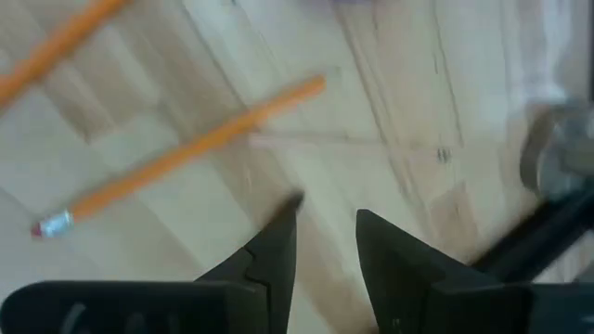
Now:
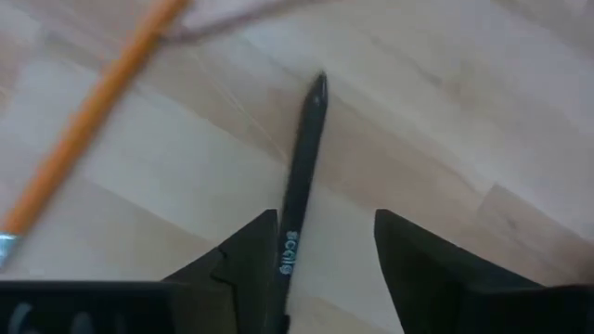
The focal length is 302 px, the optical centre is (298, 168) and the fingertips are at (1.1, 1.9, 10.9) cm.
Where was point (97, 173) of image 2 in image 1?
[148, 198]
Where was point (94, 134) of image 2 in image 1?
[158, 175]
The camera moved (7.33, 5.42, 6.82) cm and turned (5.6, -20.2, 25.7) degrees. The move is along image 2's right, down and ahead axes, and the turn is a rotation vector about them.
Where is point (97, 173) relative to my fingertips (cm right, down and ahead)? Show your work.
In image 1: (148, 198)
Lens distortion: small
With the camera's turn undone = (148, 198) rotated by (-5.6, 20.2, -25.7) degrees = (291, 259)
Parallax in x = 291 - 97 = 194 px
Pixels from centre = 291 - 298 = -7 px
Depth = (focal length · move right - pixels from centre · move ahead) / parallax = (302 · 7.33 - (-7) · 6.82) / 194 = (2213.66 - (-47.74)) / 194 = 2261.4 / 194 = 11.7 cm
Right of the camera = (x - centre x) · depth / focal length = (97 - 298) · 11.7 / 302 = -7.8 cm
Down from the camera = (y - centre y) · depth / focal length = (173 - 168) · 11.7 / 302 = 0.2 cm
From the fingertips = (right, down, depth) - fingertips = (-7.8, 0.2, 11.7) - (1.1, 1.9, 10.9) = (-8.9, -1.7, 0.8) cm
Between the fingers? no
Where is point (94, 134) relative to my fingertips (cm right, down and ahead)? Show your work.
In image 1: (158, 175)
Lens distortion: small
With the camera's turn undone = (158, 175) rotated by (-5.6, 20.2, -25.7) degrees = (291, 236)
Parallax in x = 291 - 94 = 197 px
Pixels from centre = 291 - 298 = -7 px
Depth = (focal length · move right - pixels from centre · move ahead) / parallax = (302 · 7.33 - (-7) · 6.82) / 197 = (2213.66 - (-47.74)) / 197 = 2261.4 / 197 = 11.5 cm
Right of the camera = (x - centre x) · depth / focal length = (94 - 298) · 11.5 / 302 = -7.8 cm
Down from the camera = (y - centre y) · depth / focal length = (134 - 168) · 11.5 / 302 = -1.3 cm
From the fingertips = (right, down, depth) - fingertips = (-7.8, -1.3, 11.5) - (1.1, 1.9, 10.9) = (-8.9, -3.2, 0.6) cm
Between the fingers? no
